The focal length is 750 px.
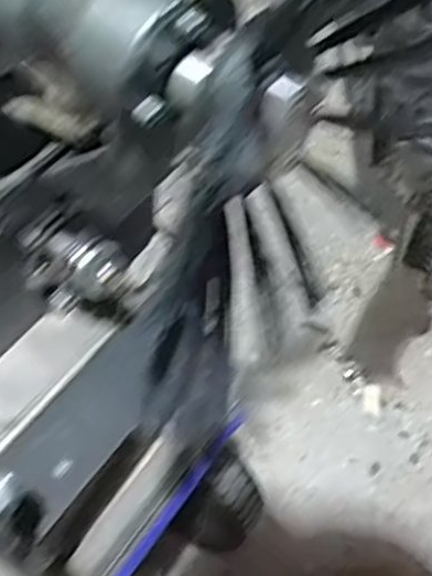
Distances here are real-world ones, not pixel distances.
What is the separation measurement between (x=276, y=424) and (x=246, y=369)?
6.3 cm

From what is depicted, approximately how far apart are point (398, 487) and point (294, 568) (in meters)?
0.129

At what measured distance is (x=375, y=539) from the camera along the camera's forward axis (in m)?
0.706

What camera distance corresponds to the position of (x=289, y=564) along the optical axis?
691 millimetres

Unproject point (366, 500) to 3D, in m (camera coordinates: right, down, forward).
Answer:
(0.146, 0.206, 0.721)

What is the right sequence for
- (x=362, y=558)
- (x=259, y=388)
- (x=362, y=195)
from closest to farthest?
(x=362, y=558) → (x=259, y=388) → (x=362, y=195)

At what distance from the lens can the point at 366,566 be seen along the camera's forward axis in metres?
0.693

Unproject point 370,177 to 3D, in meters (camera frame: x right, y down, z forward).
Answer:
(0.177, -0.126, 0.848)

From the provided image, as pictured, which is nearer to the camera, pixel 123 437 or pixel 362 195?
pixel 123 437

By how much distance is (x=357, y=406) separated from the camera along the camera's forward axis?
76.0cm

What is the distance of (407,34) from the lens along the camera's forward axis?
0.718m

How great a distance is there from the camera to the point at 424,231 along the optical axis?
1.691 feet

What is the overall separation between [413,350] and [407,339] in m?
0.014

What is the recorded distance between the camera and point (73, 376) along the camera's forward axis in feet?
1.152

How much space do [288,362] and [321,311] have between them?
0.233 ft

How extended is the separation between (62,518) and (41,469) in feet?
0.075

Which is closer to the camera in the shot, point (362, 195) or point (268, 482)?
point (268, 482)

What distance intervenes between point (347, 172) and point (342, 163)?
1.2 cm

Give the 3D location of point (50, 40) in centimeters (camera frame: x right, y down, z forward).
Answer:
(-5.7, -8.6, 26.6)

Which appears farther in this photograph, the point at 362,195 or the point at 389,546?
the point at 362,195

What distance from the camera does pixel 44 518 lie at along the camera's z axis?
0.325 metres

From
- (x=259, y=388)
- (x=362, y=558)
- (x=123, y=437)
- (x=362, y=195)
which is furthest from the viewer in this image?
(x=362, y=195)

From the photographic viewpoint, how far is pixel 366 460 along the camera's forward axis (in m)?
0.739
